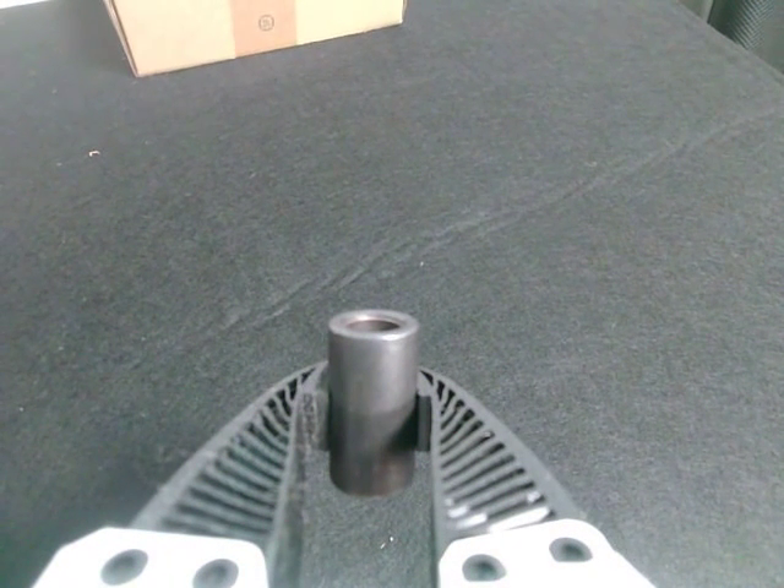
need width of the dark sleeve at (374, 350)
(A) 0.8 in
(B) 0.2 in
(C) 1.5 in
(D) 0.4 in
(A)
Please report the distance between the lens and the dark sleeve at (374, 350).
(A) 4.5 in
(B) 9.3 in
(A)
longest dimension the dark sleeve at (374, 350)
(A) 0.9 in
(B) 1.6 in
(B)
